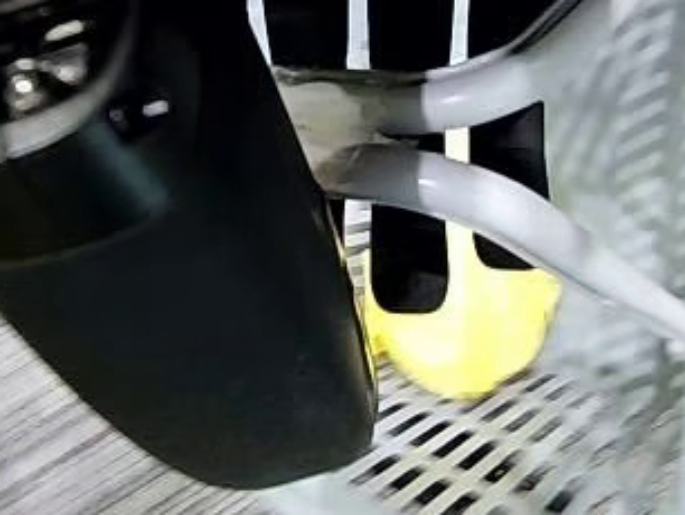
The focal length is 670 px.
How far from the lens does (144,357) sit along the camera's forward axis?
0.07 metres

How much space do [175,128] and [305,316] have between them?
0.03m

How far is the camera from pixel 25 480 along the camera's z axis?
650 millimetres

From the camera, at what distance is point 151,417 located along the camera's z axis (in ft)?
0.25

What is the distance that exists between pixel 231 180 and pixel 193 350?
0.02 m

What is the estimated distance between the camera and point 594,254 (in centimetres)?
13.6

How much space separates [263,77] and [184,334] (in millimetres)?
26

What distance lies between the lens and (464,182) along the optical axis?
9.7 cm

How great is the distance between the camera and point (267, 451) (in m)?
0.09

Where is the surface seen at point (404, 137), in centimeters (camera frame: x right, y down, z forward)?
(0.9, -1.8, 9.9)

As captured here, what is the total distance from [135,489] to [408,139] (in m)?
0.60

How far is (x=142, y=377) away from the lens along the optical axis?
71mm

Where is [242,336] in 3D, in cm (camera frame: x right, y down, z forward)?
(-1.0, 0.8, 7.1)

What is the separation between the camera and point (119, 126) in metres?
0.05

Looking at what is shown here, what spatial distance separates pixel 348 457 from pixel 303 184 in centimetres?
4.5

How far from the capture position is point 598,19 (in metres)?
0.10

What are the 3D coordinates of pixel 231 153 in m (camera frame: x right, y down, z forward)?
(-0.010, -0.010, 0.061)
